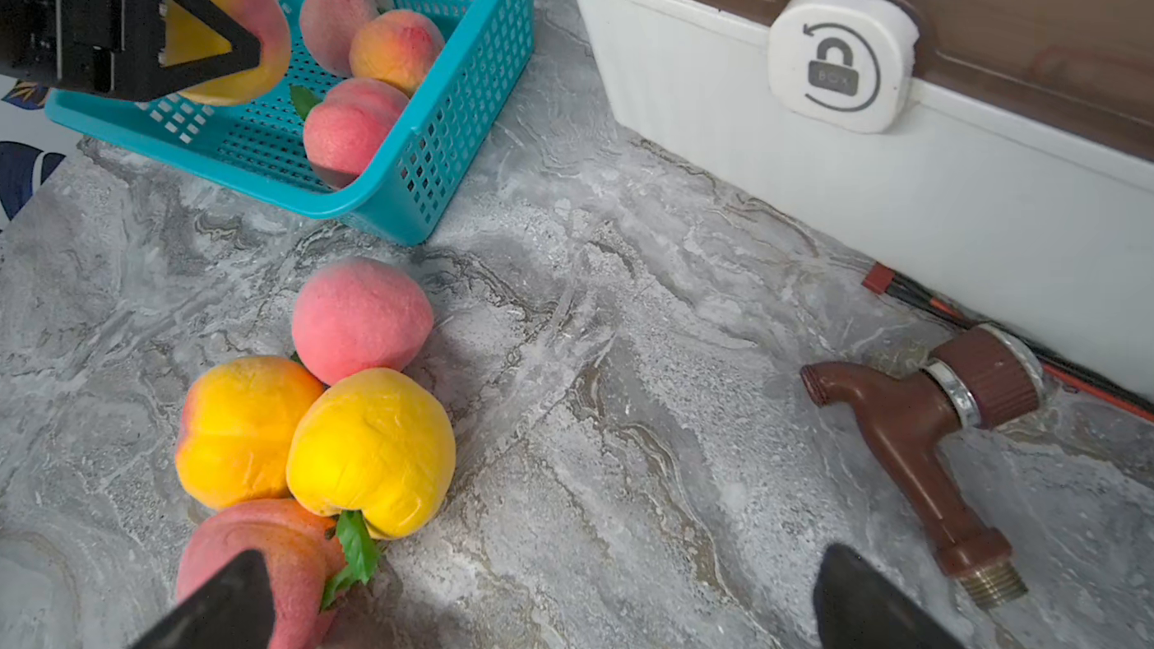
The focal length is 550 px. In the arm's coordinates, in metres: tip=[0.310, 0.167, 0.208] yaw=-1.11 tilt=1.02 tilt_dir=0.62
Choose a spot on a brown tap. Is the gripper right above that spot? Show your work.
Brown tap: pixel (981, 384)
Where the gripper would land: (656, 608)
Offset right in the image ≈ 0.147 m
Offset up in the image ≈ 0.076 m
Image right, in the arm's axes = (cos(yaw), sin(yaw)) = (cos(-1.11), sin(-1.11)) = (0.445, -0.896)
Image up, in the arm's axes = (-sin(yaw), cos(yaw)) = (0.896, 0.445)
Move = offset right · image right + offset up · image up = 0.147 · (0.445, -0.896) + 0.076 · (0.896, 0.445) = (0.134, -0.098) m
Goal = tip + move = (0.310, 0.167) + (0.134, -0.098) = (0.444, 0.069) m
Length of the move = √(0.134² + (-0.098)²) = 0.166 m
Lined up (within 0.02 m)? 0.166 ≥ 0.02, so no
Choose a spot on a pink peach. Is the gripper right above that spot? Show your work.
Pink peach: pixel (345, 0)
Where the gripper would land: (656, 608)
Offset right in the image ≈ -0.199 m
Offset up in the image ≈ 0.384 m
Image right, in the arm's axes = (cos(yaw), sin(yaw)) = (cos(-1.11), sin(-1.11)) = (0.445, -0.896)
Image up, in the arm's axes = (-sin(yaw), cos(yaw)) = (0.896, 0.445)
Move = offset right · image right + offset up · image up = -0.199 · (0.445, -0.896) + 0.384 · (0.896, 0.445) = (0.256, 0.349) m
Goal = tip + move = (0.310, 0.167) + (0.256, 0.349) = (0.566, 0.516) m
Length of the move = √(0.256² + 0.349²) = 0.433 m
Lined up (within 0.02 m)? 0.433 ≥ 0.02, so no
